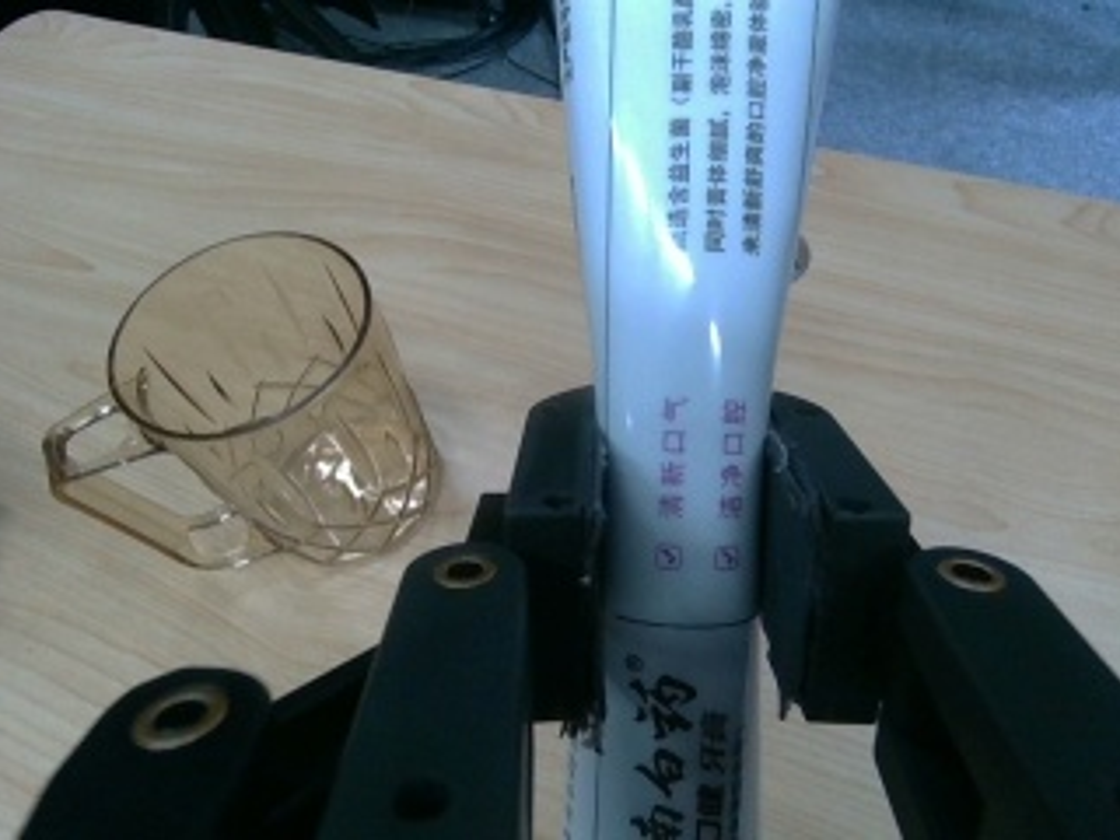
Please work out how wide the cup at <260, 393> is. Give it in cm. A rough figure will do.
Approximately 11 cm.

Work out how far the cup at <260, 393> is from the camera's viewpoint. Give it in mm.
Somewhere near 289 mm.

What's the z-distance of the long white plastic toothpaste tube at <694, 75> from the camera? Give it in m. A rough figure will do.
It's 0.08 m away.

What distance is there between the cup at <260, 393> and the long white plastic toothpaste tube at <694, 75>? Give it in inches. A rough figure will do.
The distance is about 10 in.

